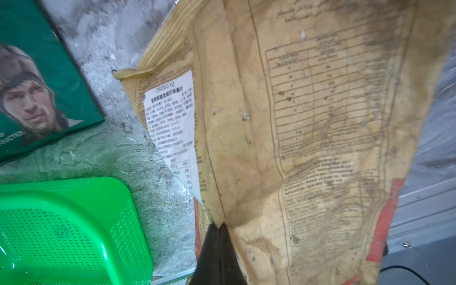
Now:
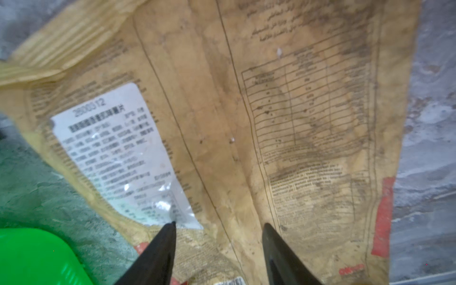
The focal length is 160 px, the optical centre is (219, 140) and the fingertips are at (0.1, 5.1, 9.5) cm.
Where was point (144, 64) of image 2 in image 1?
[196, 55]
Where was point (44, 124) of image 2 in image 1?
[140, 97]
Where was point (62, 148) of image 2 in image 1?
[144, 113]
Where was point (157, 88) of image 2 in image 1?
[199, 71]
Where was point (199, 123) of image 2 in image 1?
[215, 96]
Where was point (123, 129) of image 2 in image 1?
[178, 103]
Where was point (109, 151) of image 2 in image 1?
[166, 118]
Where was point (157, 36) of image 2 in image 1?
[201, 31]
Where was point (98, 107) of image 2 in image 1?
[169, 87]
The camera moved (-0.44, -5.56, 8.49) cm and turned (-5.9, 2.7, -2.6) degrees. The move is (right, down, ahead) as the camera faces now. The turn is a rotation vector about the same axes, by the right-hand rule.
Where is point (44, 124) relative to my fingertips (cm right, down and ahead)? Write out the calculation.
In image 1: (140, 97)
Lens distortion: small
With the camera's turn undone = (140, 97) rotated by (5.9, -2.7, 2.6) degrees = (130, 73)
Shift in x = 130 - 44 = 86 px
Pixels from centre = 130 - 219 = -89 px
Depth = (focal length · move right - pixels from centre · move ahead) / shift = (160 · (-0.44) - (-89) · 8.49) / 86 = (-70.4 - (-755.61)) / 86 = 685.21 / 86 = 8.0 cm
Right of the camera = (x - centre x) · depth / focal length = (44 - 219) · 8.0 / 160 = -8.8 cm
Down from the camera = (y - centre y) · depth / focal length = (124 - 140) · 8.0 / 160 = -0.8 cm
From the fingertips = (right, down, depth) - fingertips = (-8.8, -0.8, 8.0) - (0.1, 5.1, 9.5) = (-8.9, -5.9, -1.5) cm
Would the fingertips close on that exact spot? no
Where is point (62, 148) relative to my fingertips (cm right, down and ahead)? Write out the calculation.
In image 1: (144, 113)
Lens distortion: small
With the camera's turn undone = (144, 113) rotated by (5.9, -2.7, 2.6) degrees = (134, 91)
Shift in x = 134 - 62 = 72 px
Pixels from centre = 134 - 219 = -85 px
Depth = (focal length · move right - pixels from centre · move ahead) / shift = (160 · (-0.44) - (-85) · 8.49) / 72 = (-70.4 - (-721.65)) / 72 = 651.25 / 72 = 9.0 cm
Right of the camera = (x - centre x) · depth / focal length = (62 - 219) · 9.0 / 160 = -8.8 cm
Down from the camera = (y - centre y) · depth / focal length = (148 - 140) · 9.0 / 160 = 0.5 cm
From the fingertips = (right, down, depth) - fingertips = (-8.8, 0.5, 9.0) - (0.1, 5.1, 9.5) = (-8.9, -4.6, -0.5) cm
Would the fingertips close on that exact spot? no
